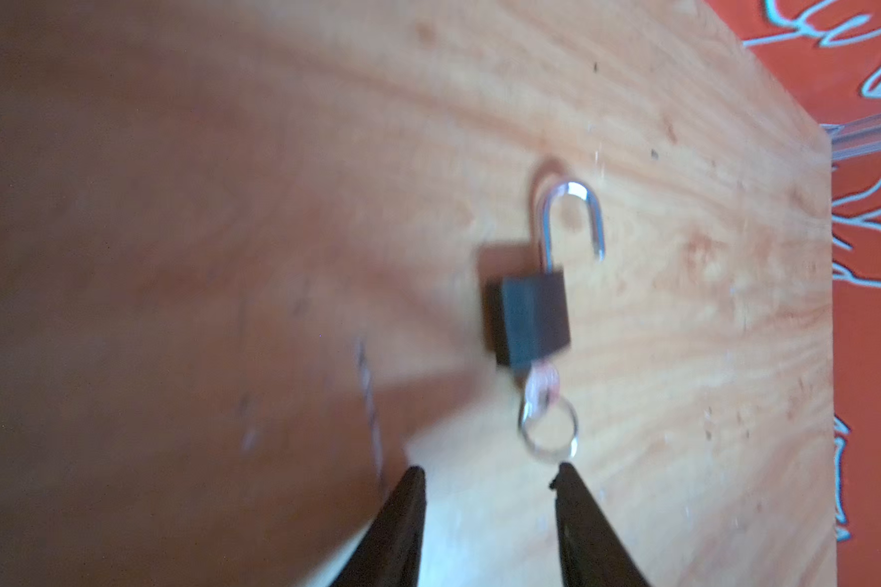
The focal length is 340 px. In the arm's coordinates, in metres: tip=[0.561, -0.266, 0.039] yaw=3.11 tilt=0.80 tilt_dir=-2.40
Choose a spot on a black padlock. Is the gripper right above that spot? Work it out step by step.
Black padlock: pixel (530, 322)
Going straight down, the gripper lands at: (453, 462)
Offset right in the image ~ 0.022 m
Offset up in the image ~ 0.042 m
Image right, in the arm's axes = (cos(yaw), sin(yaw)) = (cos(3.11), sin(3.11)) = (-1.000, 0.032)
Image up, in the arm's axes = (-sin(yaw), cos(yaw)) = (-0.032, -1.000)
Move = offset right * image right + offset up * image up = 0.022 * (-1.000, 0.032) + 0.042 * (-0.032, -1.000) = (-0.023, -0.041) m
New position = tip + move = (0.561, -0.266) + (-0.023, -0.041) = (0.538, -0.307) m
Length of the move = sqrt((-0.023)**2 + (-0.041)**2) = 0.047 m
Lined up (within 0.02 m)? 0.047 >= 0.02, so no
